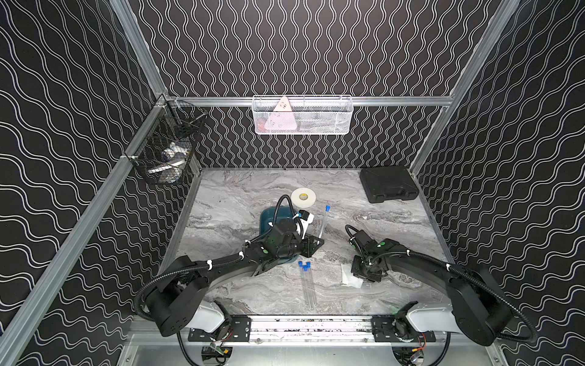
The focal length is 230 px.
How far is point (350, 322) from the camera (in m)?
0.78
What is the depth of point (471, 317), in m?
0.43
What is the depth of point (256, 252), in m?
0.62
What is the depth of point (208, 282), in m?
0.46
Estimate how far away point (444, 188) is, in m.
1.02
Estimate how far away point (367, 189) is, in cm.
109.7
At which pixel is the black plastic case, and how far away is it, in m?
(381, 183), 1.110 m
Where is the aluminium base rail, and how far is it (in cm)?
(221, 328), 65.1 cm
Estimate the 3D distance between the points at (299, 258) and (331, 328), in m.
0.27
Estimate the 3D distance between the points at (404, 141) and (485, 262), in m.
0.61
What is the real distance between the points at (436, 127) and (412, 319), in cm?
82.6
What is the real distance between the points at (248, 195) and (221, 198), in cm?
13.0
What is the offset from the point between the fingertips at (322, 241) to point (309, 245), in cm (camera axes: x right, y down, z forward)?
-5.3, -0.7, -9.4
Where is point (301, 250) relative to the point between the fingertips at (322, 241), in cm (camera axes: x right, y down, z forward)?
-7.7, 1.1, -8.2
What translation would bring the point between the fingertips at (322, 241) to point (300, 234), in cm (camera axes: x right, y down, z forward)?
-8.2, -4.4, -10.2
